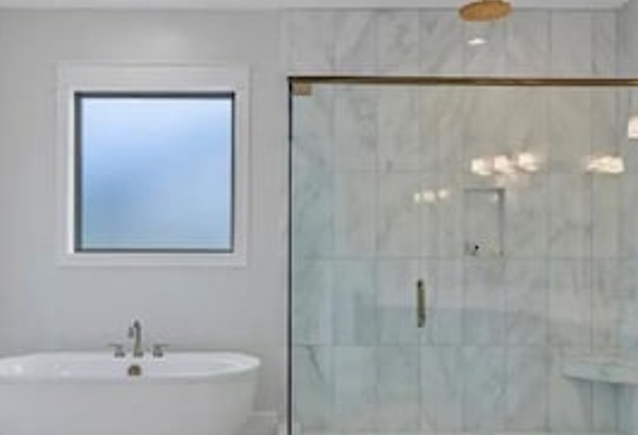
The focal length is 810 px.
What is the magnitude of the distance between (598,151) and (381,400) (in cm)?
178

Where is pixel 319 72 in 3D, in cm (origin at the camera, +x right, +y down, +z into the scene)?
(0, -92, 528)

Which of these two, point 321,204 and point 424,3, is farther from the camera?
point 424,3

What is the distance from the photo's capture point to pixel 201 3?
17.0 feet

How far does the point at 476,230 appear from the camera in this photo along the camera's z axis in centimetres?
441

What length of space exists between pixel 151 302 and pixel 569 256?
260 cm

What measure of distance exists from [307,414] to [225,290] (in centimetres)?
143

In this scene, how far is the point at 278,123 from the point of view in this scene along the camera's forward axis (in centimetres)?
529

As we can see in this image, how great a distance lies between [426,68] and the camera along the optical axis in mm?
5286

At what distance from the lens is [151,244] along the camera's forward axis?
5392 millimetres

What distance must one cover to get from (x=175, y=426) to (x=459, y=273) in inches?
66.6

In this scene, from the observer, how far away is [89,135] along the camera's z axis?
18.0 ft

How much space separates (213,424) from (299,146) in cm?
149

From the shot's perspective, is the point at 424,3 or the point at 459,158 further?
the point at 424,3

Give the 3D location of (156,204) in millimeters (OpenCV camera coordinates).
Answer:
(-1084, -79, 5451)

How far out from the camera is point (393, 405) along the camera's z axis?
13.7ft

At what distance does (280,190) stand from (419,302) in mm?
1447

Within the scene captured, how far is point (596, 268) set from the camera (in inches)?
182

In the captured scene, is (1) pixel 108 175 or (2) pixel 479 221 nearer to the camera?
(2) pixel 479 221

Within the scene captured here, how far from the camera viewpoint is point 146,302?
522 centimetres

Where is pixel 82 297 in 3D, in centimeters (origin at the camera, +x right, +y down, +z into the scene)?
(-152, 52, 522)
